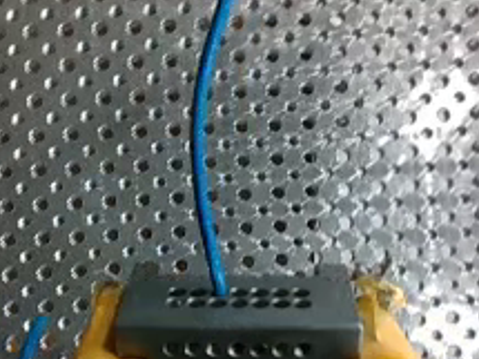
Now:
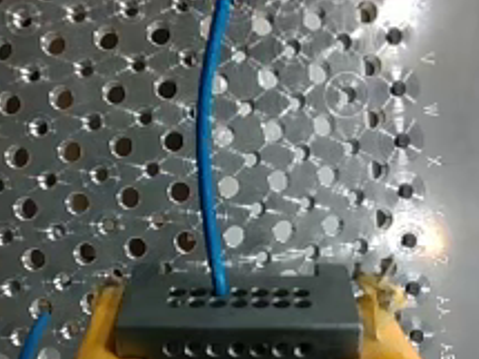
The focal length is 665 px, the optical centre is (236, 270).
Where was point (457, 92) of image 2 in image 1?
out of view
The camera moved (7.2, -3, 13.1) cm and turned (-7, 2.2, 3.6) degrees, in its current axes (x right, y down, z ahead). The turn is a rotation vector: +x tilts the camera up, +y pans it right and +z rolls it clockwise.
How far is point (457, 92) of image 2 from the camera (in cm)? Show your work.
Match in image 1: out of view, so can't triangulate
Depth by eye ≈ 26.7 cm
